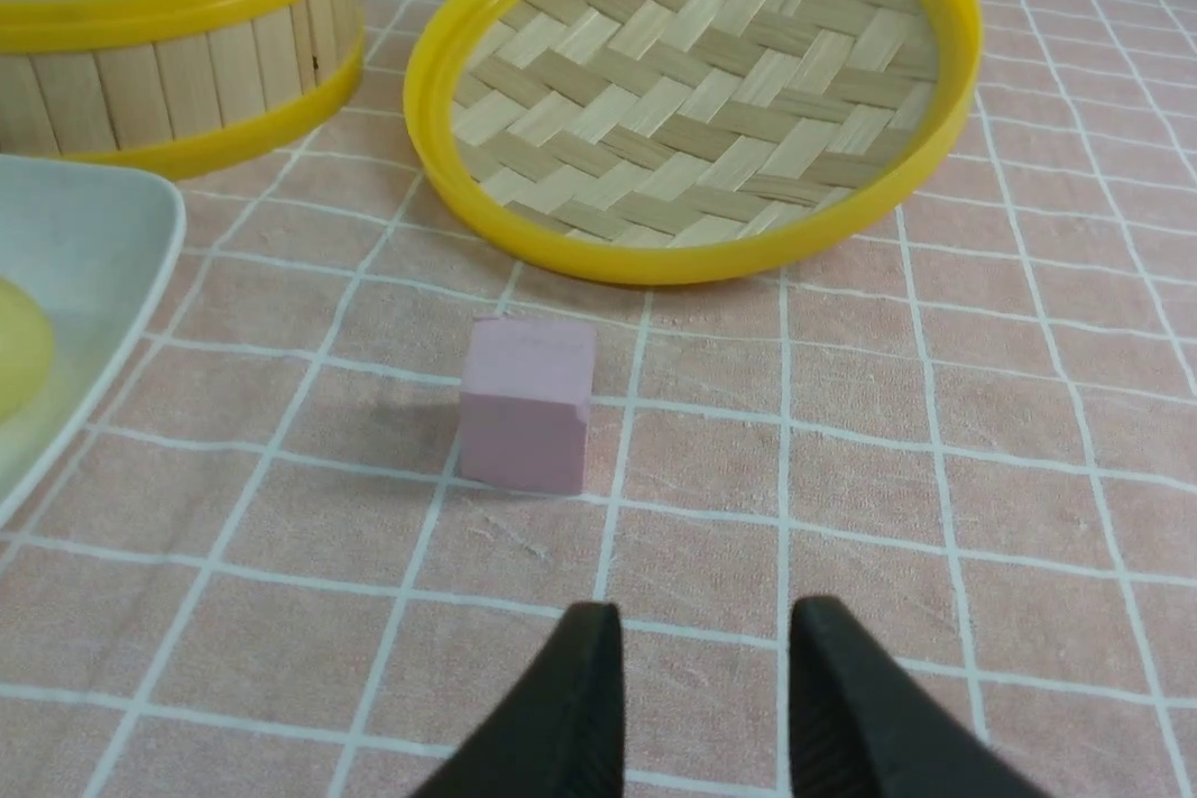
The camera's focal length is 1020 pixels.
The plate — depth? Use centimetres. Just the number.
33.5

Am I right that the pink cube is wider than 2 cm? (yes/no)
yes

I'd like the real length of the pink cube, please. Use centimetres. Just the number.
4.8

